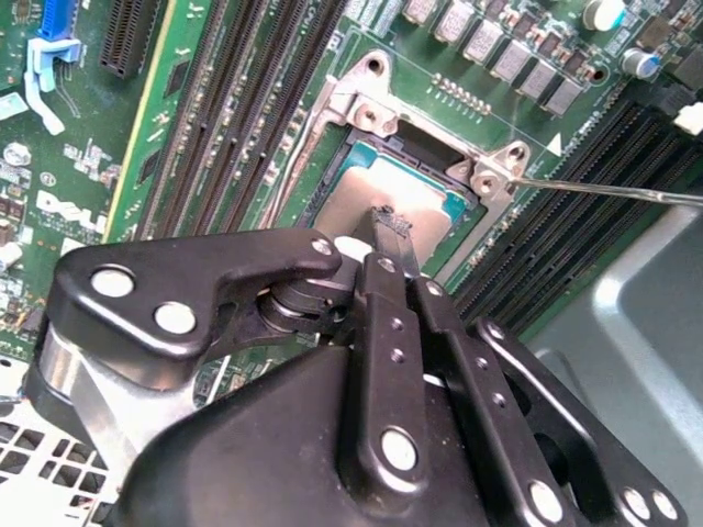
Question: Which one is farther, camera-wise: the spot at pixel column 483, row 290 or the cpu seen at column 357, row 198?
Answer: spot at pixel column 483, row 290

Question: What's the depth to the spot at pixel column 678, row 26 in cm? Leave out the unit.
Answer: 12.6

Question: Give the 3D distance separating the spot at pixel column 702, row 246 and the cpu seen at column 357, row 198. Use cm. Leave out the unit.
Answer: 12.1

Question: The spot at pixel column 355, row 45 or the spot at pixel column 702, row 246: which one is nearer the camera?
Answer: spot at pixel column 355, row 45

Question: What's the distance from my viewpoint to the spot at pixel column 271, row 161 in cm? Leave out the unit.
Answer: 14.7

